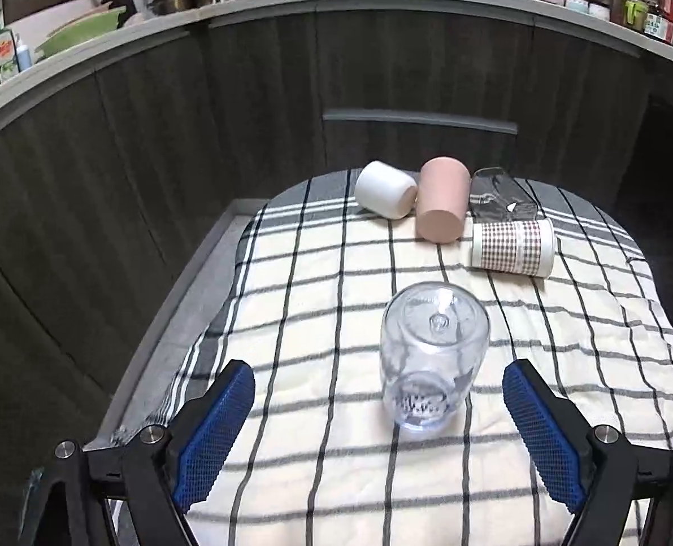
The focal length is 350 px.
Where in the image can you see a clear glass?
(502, 200)

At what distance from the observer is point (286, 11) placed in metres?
0.760

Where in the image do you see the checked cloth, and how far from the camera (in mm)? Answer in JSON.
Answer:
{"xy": [360, 519], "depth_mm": 213}

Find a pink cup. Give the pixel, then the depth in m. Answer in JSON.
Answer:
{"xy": [442, 200], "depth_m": 0.397}

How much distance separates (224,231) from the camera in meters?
1.259

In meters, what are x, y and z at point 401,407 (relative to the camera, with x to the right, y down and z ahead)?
(0.043, 0.094, 0.225)

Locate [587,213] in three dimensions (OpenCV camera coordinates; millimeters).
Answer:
(405, -99, 451)

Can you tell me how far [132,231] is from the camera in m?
0.773

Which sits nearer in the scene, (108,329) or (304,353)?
(304,353)

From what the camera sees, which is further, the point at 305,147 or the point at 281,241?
the point at 305,147

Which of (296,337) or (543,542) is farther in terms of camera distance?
(296,337)

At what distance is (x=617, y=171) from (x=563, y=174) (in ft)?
0.678

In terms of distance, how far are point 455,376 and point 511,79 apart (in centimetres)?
92.5

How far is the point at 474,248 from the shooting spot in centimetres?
36.4

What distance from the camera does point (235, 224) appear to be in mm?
1311

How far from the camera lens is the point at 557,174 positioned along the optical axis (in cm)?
91.4

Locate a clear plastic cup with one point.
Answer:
(432, 356)

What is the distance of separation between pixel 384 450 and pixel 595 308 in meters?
0.295

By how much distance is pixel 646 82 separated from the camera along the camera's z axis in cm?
58.5

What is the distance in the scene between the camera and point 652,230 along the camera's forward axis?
663 millimetres

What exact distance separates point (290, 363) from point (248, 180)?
101.9 cm

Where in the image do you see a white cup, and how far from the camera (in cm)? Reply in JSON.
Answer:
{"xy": [386, 190], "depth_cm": 43.4}

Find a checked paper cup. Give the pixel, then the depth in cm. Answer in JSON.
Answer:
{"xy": [513, 248], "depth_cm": 34.3}
